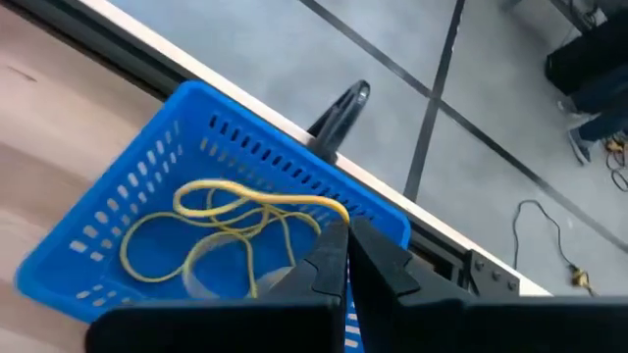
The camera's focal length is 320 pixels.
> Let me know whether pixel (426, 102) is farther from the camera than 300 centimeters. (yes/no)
no
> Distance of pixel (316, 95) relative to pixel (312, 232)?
123 centimeters
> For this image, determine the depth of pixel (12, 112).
17 centimeters
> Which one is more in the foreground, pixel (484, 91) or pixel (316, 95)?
pixel (316, 95)
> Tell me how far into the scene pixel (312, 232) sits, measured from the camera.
22 centimeters
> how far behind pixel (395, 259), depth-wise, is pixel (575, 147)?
233 centimeters
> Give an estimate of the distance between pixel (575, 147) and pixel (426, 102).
152 centimeters
